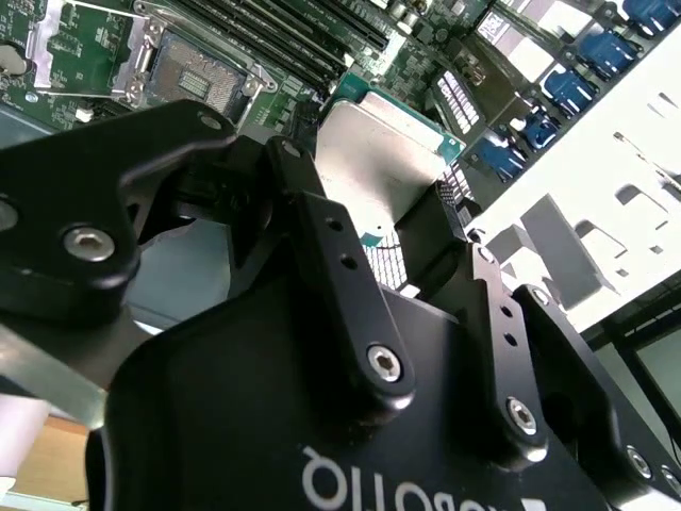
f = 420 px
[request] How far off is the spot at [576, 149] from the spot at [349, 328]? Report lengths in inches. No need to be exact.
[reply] 6 in
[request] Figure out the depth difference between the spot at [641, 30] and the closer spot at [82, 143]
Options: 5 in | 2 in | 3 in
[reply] 3 in
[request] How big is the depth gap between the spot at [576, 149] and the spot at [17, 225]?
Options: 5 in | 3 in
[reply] 5 in
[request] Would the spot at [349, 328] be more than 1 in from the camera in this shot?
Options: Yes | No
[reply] Yes
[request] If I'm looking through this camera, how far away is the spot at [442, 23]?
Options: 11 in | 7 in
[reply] 11 in
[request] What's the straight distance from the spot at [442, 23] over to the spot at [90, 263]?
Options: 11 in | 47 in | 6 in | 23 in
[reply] 11 in
